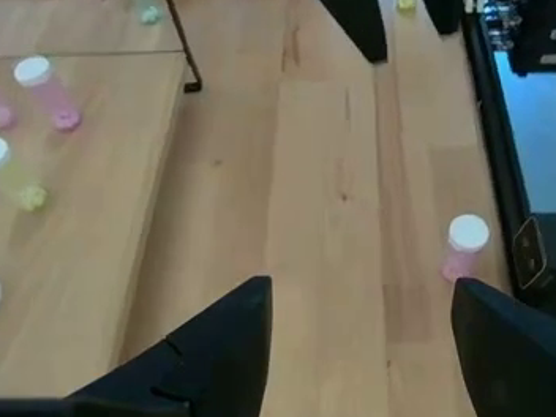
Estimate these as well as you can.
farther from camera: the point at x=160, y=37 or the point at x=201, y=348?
the point at x=160, y=37
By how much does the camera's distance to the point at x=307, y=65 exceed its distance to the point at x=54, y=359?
about 19.2 centimeters
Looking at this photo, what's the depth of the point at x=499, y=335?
about 8.0 centimeters
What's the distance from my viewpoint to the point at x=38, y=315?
about 36.2 centimeters
